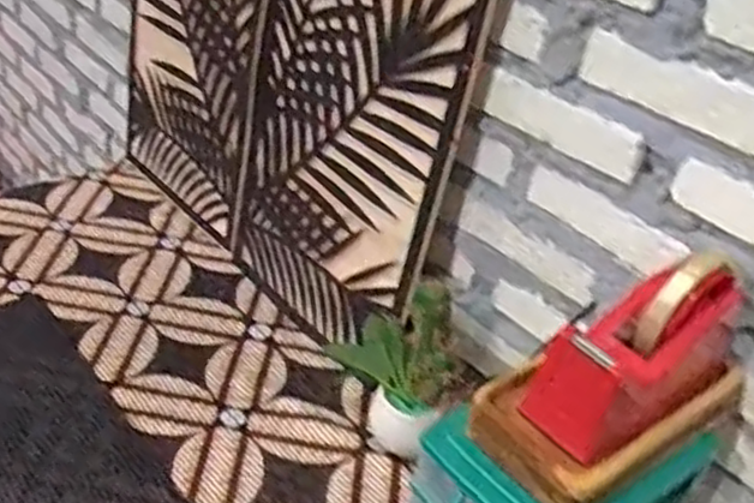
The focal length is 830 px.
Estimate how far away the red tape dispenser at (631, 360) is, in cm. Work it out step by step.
Endpoints: (535, 428), (739, 281)
Actual span ≈ 17.2 cm
Apparent span = √((739 - 535)² + (428 - 281)²) = 251 px
Depth = focal length · actual span / apparent span = 830 · 17.2 / 251 = 56.9 cm
